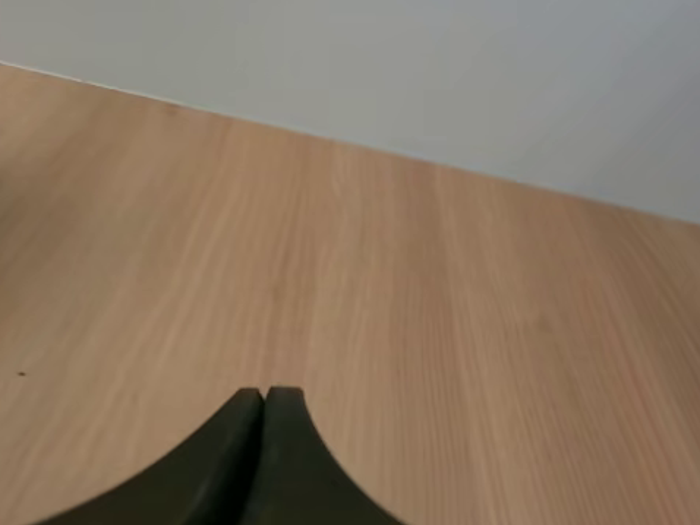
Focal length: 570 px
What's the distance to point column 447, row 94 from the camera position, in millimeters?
Roughly 429 mm from the viewpoint.
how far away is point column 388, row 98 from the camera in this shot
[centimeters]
Estimated at 43.3 cm.
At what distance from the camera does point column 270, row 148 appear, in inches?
I'd say 16.7 in.
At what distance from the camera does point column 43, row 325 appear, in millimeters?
Somewhere near 261 mm.
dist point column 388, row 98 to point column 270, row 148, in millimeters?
Best guess: 98 mm.
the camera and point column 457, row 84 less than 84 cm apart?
Yep.
